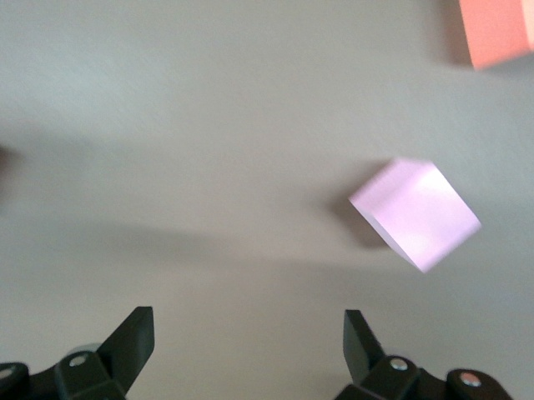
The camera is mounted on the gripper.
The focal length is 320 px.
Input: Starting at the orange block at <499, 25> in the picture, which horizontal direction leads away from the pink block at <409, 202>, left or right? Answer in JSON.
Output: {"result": "right"}
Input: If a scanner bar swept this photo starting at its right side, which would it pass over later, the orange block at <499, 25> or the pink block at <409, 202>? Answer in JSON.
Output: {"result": "the pink block"}
